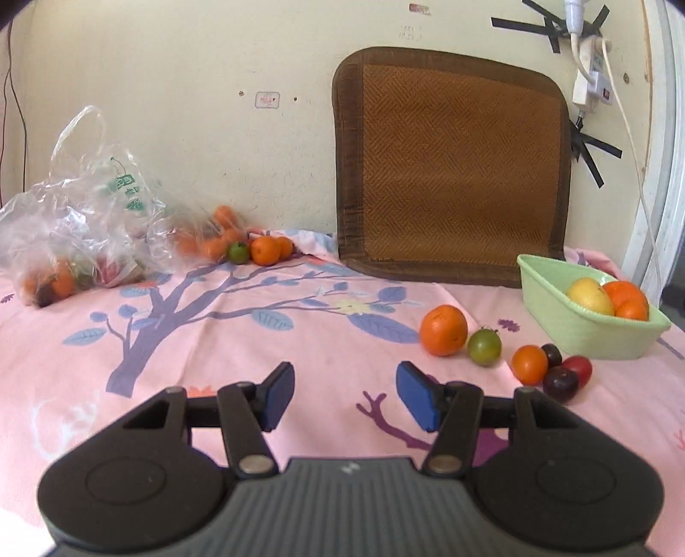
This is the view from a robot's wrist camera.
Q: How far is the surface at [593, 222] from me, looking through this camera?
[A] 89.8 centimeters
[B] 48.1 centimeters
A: B
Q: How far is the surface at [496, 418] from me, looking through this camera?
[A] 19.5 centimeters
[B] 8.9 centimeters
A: B
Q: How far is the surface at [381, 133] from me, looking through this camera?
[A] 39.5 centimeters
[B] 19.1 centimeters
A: A
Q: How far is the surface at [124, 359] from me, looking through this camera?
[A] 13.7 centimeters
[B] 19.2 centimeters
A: B
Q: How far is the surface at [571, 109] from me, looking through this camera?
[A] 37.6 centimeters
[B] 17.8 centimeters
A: A
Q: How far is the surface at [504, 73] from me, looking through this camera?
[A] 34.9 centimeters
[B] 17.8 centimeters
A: A
